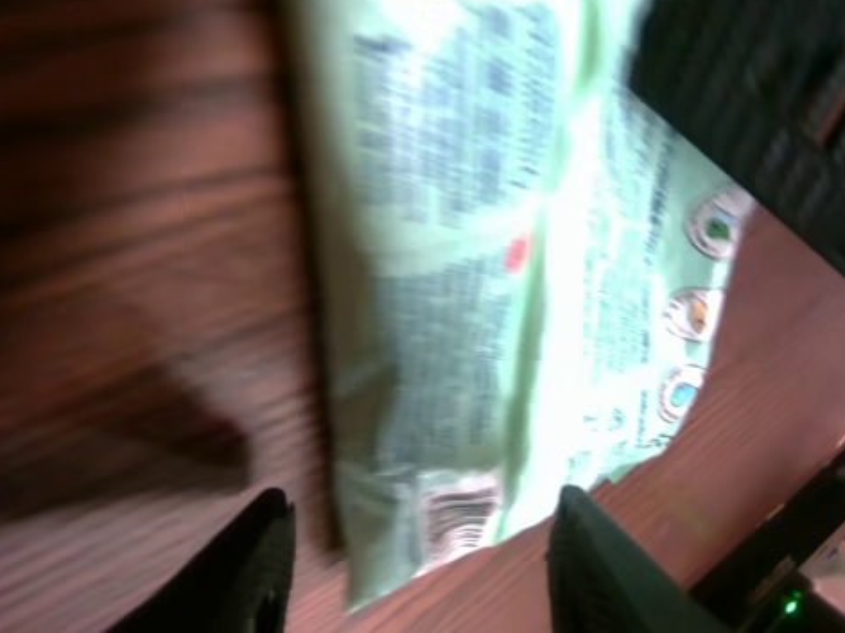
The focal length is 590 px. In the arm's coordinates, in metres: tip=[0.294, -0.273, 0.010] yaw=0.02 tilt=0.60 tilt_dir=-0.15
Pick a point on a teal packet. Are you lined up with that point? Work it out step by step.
Teal packet: pixel (528, 221)
Where the gripper would land if lowered straight down: (379, 483)
Error right in the picture ≈ 0.026 m
Error up in the picture ≈ 0.043 m
Picture right, in the arm's axes = (cos(yaw), sin(yaw)) = (cos(0.02), sin(0.02)) = (1.000, 0.020)
Picture up, in the arm's axes = (-sin(yaw), cos(yaw)) = (-0.020, 1.000)
Move = error right × picture right + error up × picture up = 0.026 × (1.000, 0.020) + 0.043 × (-0.020, 1.000) = (0.025, 0.044) m
New position = tip + move = (0.294, -0.273) + (0.025, 0.044) = (0.319, -0.229) m
Length of the move = √(0.025² + 0.044²) = 0.051 m
Lined up (within 0.02 m)? 0.051 ≥ 0.02, so no
